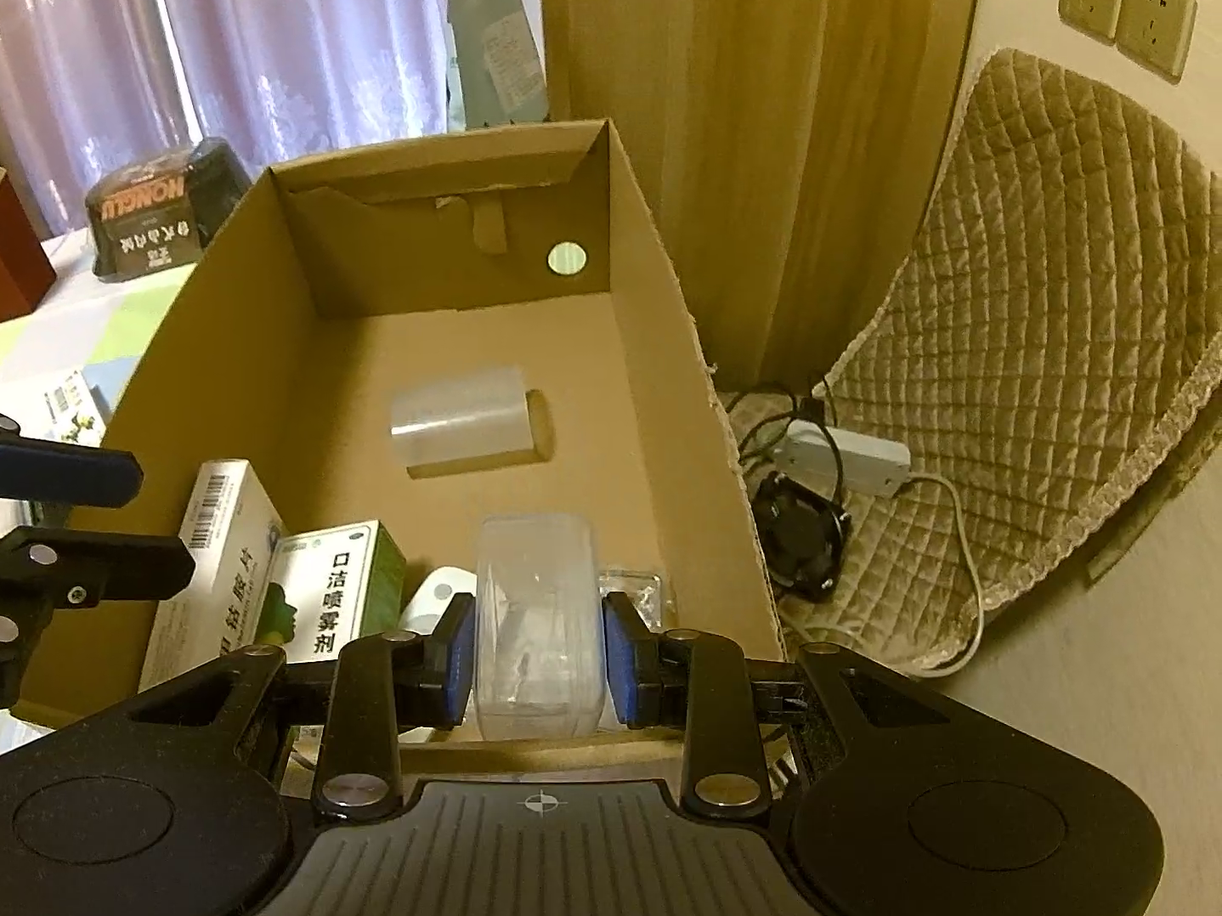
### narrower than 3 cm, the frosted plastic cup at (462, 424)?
no

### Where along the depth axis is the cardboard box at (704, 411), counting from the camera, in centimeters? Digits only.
19.1

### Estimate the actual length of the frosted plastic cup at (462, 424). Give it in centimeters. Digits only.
7.1

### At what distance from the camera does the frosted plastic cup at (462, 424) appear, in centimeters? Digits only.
32.3

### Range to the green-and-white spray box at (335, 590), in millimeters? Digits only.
246

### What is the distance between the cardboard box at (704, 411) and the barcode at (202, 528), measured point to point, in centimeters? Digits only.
19.7

